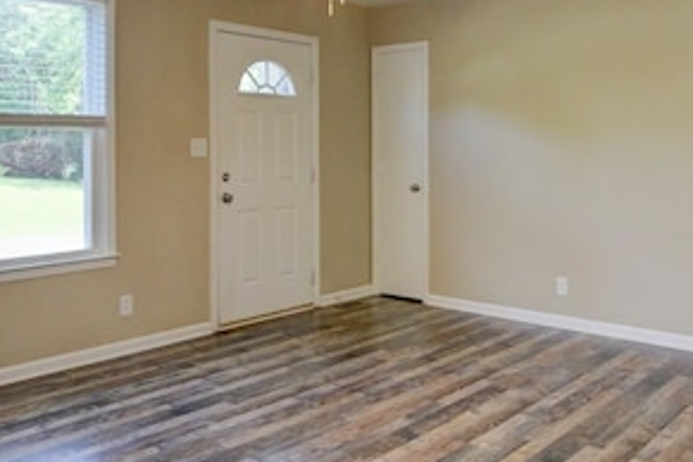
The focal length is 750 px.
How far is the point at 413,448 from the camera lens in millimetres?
3264

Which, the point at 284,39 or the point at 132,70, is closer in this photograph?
the point at 132,70

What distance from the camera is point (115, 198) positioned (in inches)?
181

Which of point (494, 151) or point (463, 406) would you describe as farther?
point (494, 151)

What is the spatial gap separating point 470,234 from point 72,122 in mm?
2997

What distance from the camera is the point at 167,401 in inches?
153

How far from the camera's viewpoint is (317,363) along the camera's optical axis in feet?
14.8

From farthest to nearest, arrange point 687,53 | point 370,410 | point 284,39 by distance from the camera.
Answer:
point 284,39, point 687,53, point 370,410

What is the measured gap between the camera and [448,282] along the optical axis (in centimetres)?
596

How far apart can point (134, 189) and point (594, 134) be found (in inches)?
120

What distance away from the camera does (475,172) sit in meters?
5.71

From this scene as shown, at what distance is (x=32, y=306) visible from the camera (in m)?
4.29

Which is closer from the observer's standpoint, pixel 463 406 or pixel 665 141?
pixel 463 406

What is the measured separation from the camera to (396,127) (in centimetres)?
620

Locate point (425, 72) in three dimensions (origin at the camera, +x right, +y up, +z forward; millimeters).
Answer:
(637, 1289, 5935)

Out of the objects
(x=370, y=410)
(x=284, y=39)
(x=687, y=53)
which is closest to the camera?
(x=370, y=410)

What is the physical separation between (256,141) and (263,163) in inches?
6.8

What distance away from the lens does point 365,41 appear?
6.25 m

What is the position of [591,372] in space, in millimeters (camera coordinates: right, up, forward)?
(1385, -786, 4267)

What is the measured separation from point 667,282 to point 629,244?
1.09 ft

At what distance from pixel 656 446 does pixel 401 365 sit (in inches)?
62.0

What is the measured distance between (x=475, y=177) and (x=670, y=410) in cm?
247

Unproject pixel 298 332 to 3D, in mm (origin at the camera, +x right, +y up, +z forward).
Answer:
(-327, -685, 5253)
